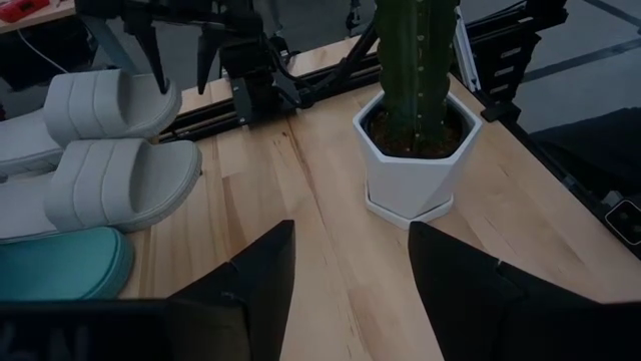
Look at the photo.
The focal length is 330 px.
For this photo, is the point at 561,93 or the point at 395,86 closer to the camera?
The point at 395,86, it seems.
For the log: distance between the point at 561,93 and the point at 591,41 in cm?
roughly 52 cm
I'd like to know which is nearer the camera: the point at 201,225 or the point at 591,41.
The closer one is the point at 201,225.
